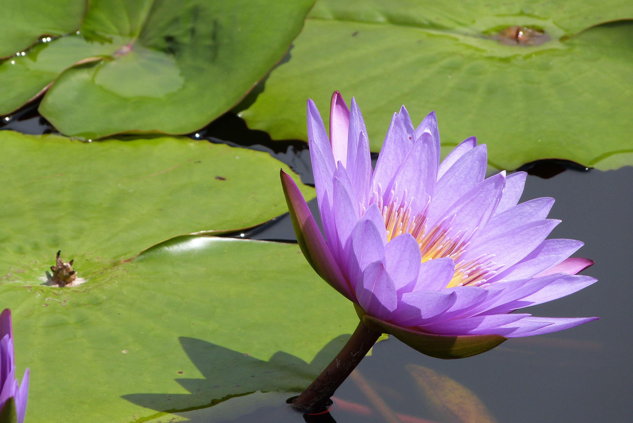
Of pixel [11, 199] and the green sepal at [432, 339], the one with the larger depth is pixel [11, 199].
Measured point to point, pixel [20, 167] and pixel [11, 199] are three centimetres apart.
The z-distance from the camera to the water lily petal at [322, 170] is twenty-seven centimetres.
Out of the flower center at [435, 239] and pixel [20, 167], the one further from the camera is pixel [20, 167].
